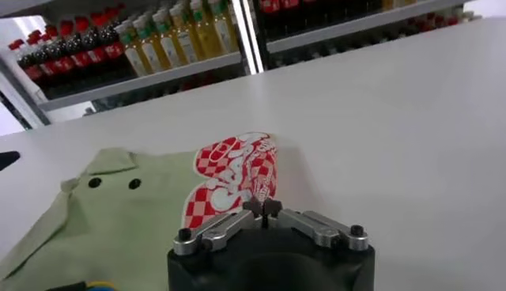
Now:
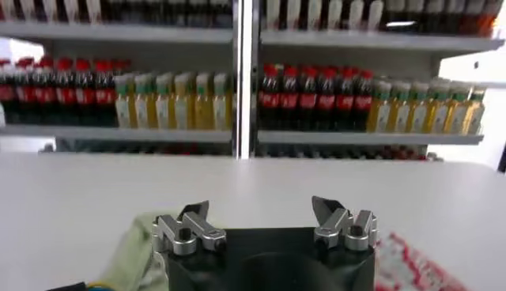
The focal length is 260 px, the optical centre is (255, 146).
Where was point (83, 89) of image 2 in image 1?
[92, 49]
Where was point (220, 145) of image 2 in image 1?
[234, 66]
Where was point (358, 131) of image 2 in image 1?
[374, 12]
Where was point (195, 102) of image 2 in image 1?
[197, 29]
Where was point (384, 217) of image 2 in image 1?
[376, 94]
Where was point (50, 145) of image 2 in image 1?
[89, 109]
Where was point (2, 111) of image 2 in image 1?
[39, 88]
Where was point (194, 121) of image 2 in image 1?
[201, 50]
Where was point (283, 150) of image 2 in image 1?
[297, 55]
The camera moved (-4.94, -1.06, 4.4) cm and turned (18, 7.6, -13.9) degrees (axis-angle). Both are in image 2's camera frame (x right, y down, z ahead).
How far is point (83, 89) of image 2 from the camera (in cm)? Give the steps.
Same point in image 1: (92, 49)
Lens distortion: small
Corrected for the turn = (92, 49) rotated by (-18, -7.6, 13.9) degrees = (77, 90)
Shift in x = 77 - 83 = -6 px, too small to triangulate
Estimated depth ≈ 95.1 cm
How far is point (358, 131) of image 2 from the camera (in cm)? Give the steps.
Same point in image 1: (374, 12)
Lens distortion: small
Corrected for the turn = (374, 12) rotated by (-18, -7.6, 13.9) degrees = (342, 130)
Shift in x = 342 - 358 = -16 px
Pixels from centre = 342 - 255 = 87 px
Depth = (focal length × move right - pixels from centre × move ahead) / shift = (260 × (-4.94) - 87 × 4.4) / (-16) = (-1284.4 - 382.8) / (-16) = -1667.2 / (-16) = 104.2 cm
